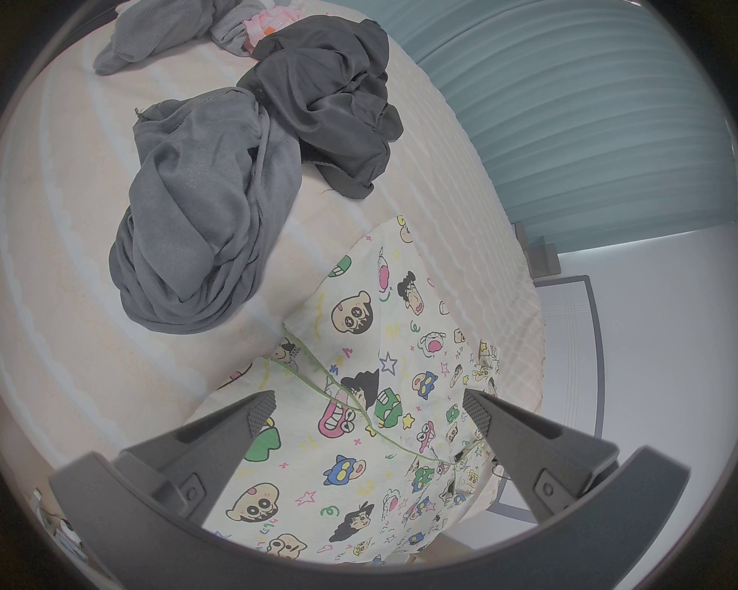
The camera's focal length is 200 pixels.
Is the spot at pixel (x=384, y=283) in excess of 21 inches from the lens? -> No.
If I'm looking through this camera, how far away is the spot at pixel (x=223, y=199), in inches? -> Roughly 3.3 inches from the viewpoint.
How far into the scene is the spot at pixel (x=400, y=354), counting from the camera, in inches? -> Roughly 9.6 inches.
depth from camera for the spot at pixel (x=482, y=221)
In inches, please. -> Approximately 23.0 inches.
